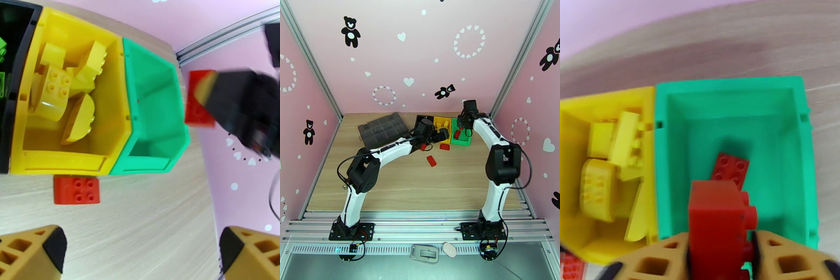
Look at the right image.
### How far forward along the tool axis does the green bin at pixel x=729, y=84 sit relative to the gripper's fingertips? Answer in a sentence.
Counting only the direction the gripper points, the green bin at pixel x=729, y=84 is ahead of the jaw tips by 11.4 cm.

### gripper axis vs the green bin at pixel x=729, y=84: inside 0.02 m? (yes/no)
No

